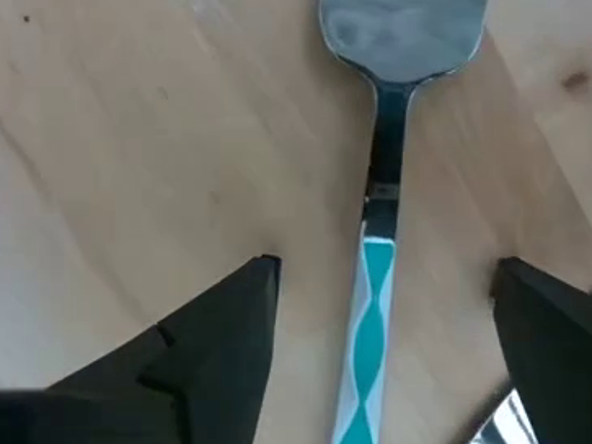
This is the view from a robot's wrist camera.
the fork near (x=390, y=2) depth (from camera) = 3.4 in
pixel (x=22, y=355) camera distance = 5.2 in
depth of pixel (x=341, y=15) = 3.5 in
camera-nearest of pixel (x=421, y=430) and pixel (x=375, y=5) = Pixel (x=375, y=5)
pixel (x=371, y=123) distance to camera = 3.8 in
